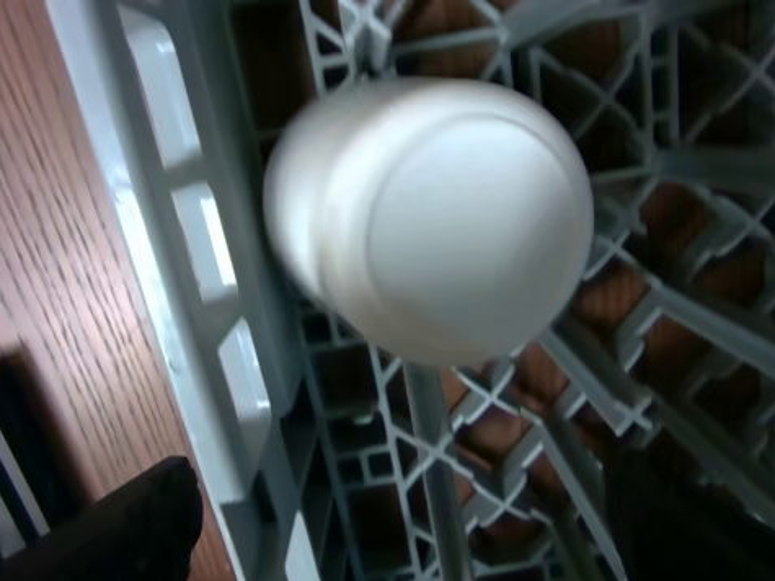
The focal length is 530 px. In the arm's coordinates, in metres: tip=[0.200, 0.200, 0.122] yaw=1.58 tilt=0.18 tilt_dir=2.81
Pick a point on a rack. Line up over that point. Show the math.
Rack: pixel (178, 327)
Spot straight below the gripper: (372, 290)
Error right in the image ~ -0.048 m
Error up in the image ~ 0.015 m (as if seen from straight overhead; perspective puts the point's pixel below the landing spot)
Image right, in the arm's axes = (cos(yaw), sin(yaw)) = (cos(1.58), sin(1.58)) = (-0.009, 1.000)
Image up, in the arm's axes = (-sin(yaw), cos(yaw)) = (-1.000, -0.009)
Move = error right * image right + error up * image up = -0.048 * (-0.009, 1.000) + 0.015 * (-1.000, -0.009) = (-0.015, -0.048) m
Goal = tip + move = (0.200, 0.200) + (-0.015, -0.048) = (0.185, 0.152) m
Distance to move = sqrt((-0.015)**2 + (-0.048)**2) = 0.050 m
Lined up to begin with (within 0.02 m)? 0.050 >= 0.02, so no
